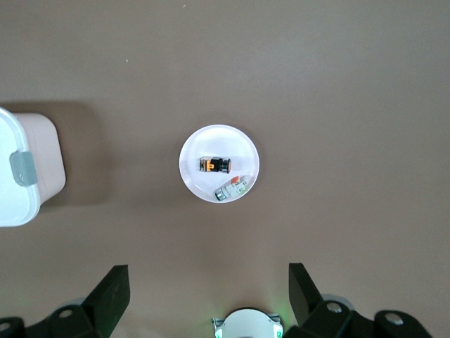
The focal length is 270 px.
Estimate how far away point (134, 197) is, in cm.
67.6
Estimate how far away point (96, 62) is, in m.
0.60
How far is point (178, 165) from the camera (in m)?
0.65
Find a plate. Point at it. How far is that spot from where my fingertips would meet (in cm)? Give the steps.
Where the fingertips would meet: at (208, 269), depth ≈ 16.4 cm
Plate: at (222, 141), depth ≈ 62.6 cm
Forward = object depth − fingertip depth = 62.6 − 16.4 = 46.2 cm
Right of the fingertips ≈ 0.1 cm
Down from the fingertips ≈ -12.6 cm
Total distance = √(forward² + right² + down²) = √(46.2² + 0.1² + (-12.6)²) = 47.9 cm
